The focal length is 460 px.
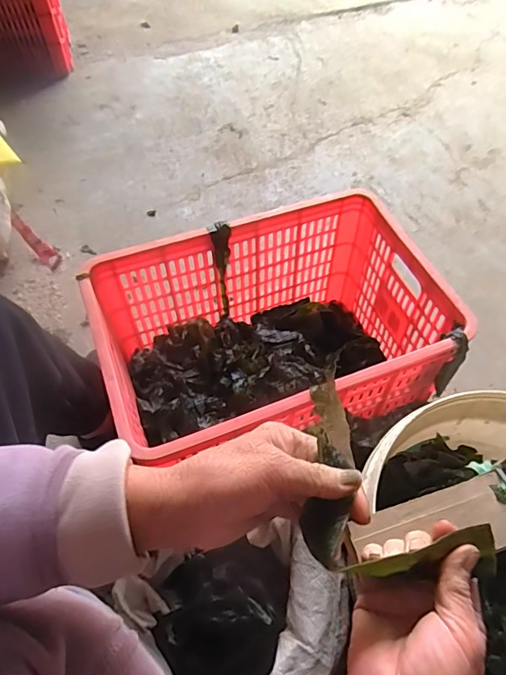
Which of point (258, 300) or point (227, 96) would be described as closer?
point (258, 300)

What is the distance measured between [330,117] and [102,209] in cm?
76.2

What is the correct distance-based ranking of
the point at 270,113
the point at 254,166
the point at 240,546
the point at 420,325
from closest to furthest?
the point at 240,546
the point at 420,325
the point at 254,166
the point at 270,113

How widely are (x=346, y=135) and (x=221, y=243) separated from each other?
847 millimetres

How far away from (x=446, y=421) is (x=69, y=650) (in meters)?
0.457

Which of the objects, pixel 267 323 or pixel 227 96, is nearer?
pixel 267 323

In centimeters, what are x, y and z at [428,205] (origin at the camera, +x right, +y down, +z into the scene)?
(46.9, -34.7, 123.1)

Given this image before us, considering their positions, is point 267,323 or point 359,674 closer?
point 359,674

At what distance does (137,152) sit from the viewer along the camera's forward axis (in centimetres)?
134.1

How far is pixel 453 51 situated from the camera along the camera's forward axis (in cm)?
171.5

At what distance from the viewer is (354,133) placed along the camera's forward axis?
142.1cm

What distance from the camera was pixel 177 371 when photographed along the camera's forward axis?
0.827 m

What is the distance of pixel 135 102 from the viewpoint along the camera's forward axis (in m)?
1.472

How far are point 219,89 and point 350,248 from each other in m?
0.946

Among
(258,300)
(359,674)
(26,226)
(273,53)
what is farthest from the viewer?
(273,53)

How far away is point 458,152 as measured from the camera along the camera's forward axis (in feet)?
4.484

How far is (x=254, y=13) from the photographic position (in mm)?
1818

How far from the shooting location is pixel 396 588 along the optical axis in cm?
29.3

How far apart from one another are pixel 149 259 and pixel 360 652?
2.070ft

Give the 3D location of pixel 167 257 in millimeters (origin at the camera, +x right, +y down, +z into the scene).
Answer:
(-137, -129, 771)

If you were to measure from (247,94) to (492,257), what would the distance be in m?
0.931

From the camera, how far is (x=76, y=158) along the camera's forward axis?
1.309 m

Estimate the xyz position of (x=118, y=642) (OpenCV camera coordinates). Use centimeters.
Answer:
(-8.4, 19.3, 28.9)
